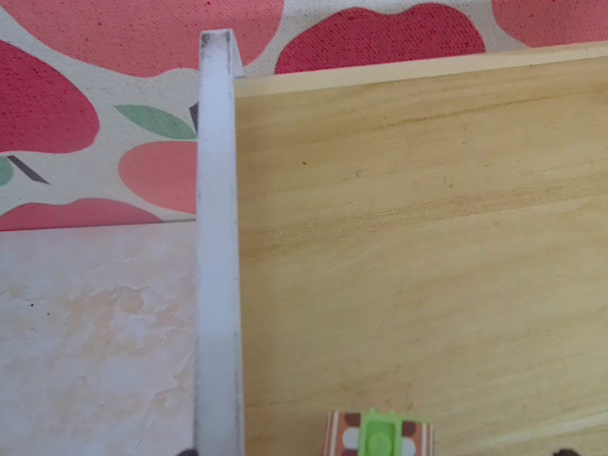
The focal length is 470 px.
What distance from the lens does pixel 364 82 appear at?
194 millimetres

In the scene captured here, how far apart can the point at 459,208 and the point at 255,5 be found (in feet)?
0.784

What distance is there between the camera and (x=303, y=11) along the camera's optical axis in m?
0.336

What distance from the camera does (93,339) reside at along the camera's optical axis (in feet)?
1.696

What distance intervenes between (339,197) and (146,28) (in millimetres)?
253

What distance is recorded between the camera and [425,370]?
14.1 cm

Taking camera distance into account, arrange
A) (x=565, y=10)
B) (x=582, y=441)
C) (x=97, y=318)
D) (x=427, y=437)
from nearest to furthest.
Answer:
(x=427, y=437) → (x=582, y=441) → (x=565, y=10) → (x=97, y=318)

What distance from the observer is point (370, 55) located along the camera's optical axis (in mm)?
368

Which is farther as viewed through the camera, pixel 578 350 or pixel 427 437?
pixel 578 350

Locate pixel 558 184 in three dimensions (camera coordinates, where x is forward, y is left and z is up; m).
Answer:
(0.163, -0.097, 0.015)

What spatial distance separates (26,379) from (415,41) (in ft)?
1.539

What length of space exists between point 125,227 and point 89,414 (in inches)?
7.29

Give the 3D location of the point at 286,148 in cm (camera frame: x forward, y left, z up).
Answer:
(18.1, 0.5, 2.9)

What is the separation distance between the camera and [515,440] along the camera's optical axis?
0.130 m

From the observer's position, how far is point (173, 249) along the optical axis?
553 mm

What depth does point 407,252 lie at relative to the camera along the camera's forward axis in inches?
6.21

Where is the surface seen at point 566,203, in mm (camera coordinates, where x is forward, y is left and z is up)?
(160, -98, 9)

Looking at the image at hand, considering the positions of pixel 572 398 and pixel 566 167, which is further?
pixel 566 167

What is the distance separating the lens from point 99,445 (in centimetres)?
47.2

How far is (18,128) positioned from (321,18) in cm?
27.9

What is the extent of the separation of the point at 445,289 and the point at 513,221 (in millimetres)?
36

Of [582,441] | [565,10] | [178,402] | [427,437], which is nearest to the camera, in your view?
[427,437]

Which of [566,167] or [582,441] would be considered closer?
[582,441]
